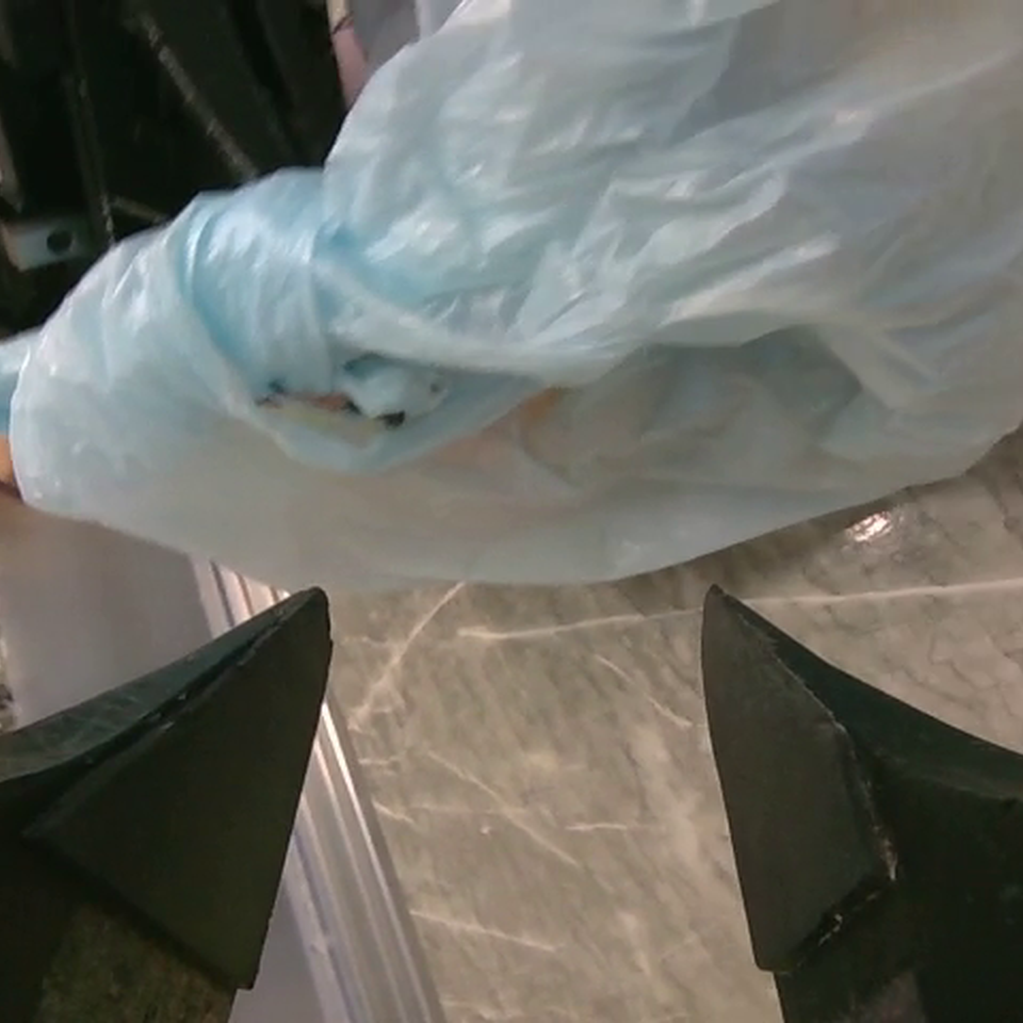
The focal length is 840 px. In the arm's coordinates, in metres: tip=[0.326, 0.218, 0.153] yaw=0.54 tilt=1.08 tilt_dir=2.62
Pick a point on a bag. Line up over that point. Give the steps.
Bag: at (640, 286)
Spot straight below the gripper: (841, 572)
Offset right in the picture ≈ 0.026 m, after correcting for the viewing angle (in raw pixels, the point is left of the landing spot)
Offset up in the picture ≈ 0.055 m
Picture right, in the arm's axes = (cos(yaw), sin(yaw)) = (cos(0.54), sin(0.54)) = (0.858, 0.514)
Picture up, in the arm's axes = (-sin(yaw), cos(yaw)) = (-0.514, 0.858)
Move = offset right × picture right + offset up × picture up = 0.026 × (0.858, 0.514) + 0.055 × (-0.514, 0.858) = (-0.006, 0.061) m
Goal = tip + move = (0.326, 0.218) + (-0.006, 0.061) = (0.320, 0.279) m
Distance to move = √((-0.006)² + 0.061²) = 0.061 m
Lined up before moving (within 0.02 m)? 0.061 ≥ 0.02, so no
